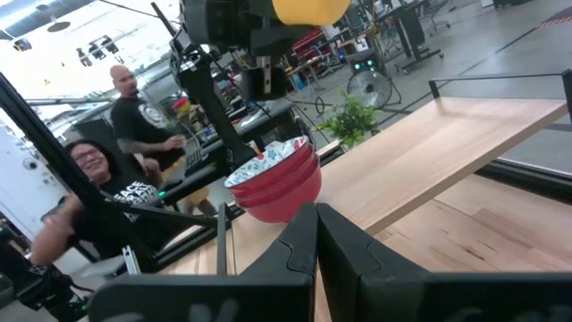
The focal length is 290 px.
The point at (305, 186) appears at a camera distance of 32.5 cm.
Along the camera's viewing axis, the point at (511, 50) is 284.3 cm out.
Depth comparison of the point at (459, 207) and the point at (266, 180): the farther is the point at (459, 207).
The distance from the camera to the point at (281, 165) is 31.0 cm.
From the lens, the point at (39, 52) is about 311.4 cm away.
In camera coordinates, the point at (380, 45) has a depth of 360.0 cm.
